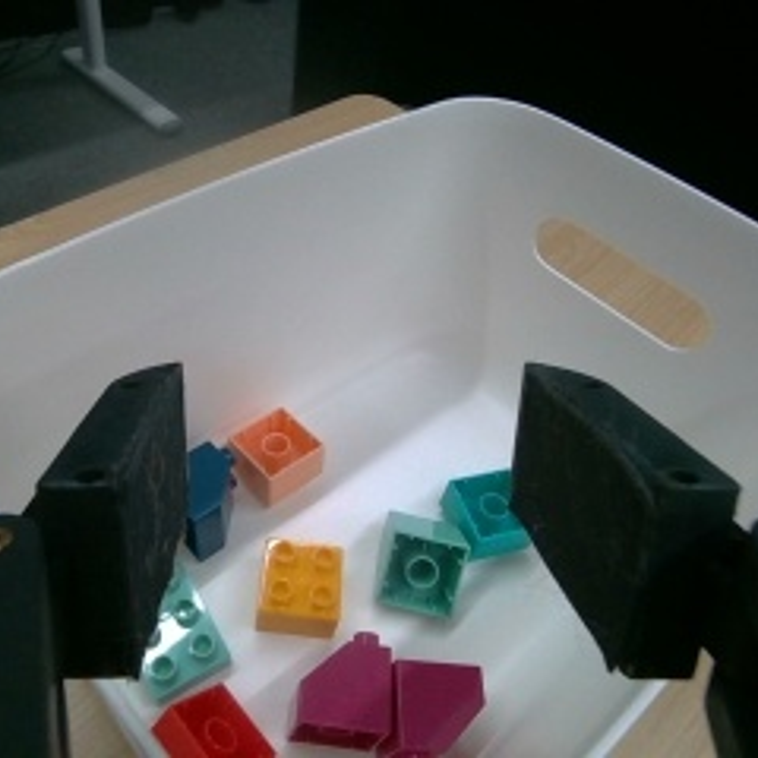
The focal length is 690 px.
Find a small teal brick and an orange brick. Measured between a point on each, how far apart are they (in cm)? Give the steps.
Small teal brick: at (424, 547), depth ~ 28.0 cm
Orange brick: at (301, 598), depth ~ 26.4 cm
Difference across the image ~ 5.3 cm
Depth difference = 28.0 - 26.4 = 1.6 cm
Straight-line distance = sqrt(difference across the image**2 + depth difference**2) = sqrt(5.3**2 + 1.6**2) = 5.5 cm
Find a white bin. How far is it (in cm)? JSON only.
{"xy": [352, 298], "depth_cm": 32.3}
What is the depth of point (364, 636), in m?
0.250
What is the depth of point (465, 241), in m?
0.327
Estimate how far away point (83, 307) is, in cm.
21.6
